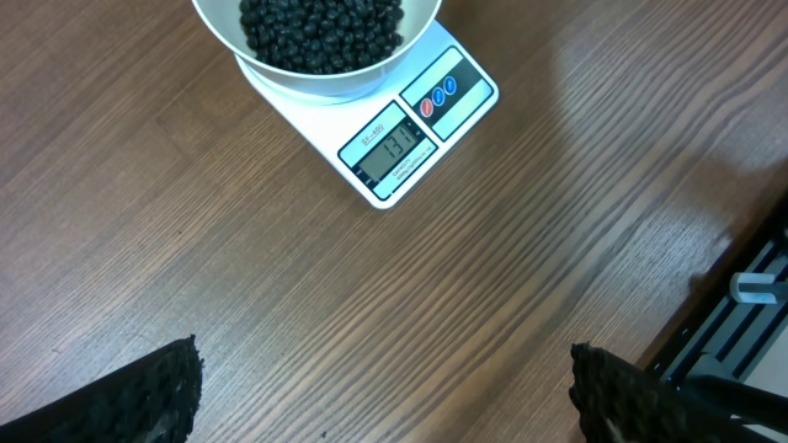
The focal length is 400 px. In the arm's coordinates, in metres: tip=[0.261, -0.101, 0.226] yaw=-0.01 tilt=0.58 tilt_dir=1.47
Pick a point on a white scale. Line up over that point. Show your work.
White scale: pixel (384, 134)
Where the gripper would land: (376, 297)
Error right in the picture ~ 0.004 m
Error up in the picture ~ 0.133 m
Picture right, in the arm's axes = (cos(yaw), sin(yaw)) = (cos(-0.01), sin(-0.01)) = (1.000, -0.010)
Picture up, in the arm's axes = (-sin(yaw), cos(yaw)) = (0.010, 1.000)
Move = error right * picture right + error up * picture up = 0.004 * (1.000, -0.010) + 0.133 * (0.010, 1.000) = (0.005, 0.133) m
New position = tip + move = (0.261, -0.101) + (0.005, 0.133) = (0.266, 0.032) m
Distance to move = sqrt(0.005**2 + 0.133**2) = 0.133 m
Already lined up (within 0.02 m)? 0.133 >= 0.02, so no
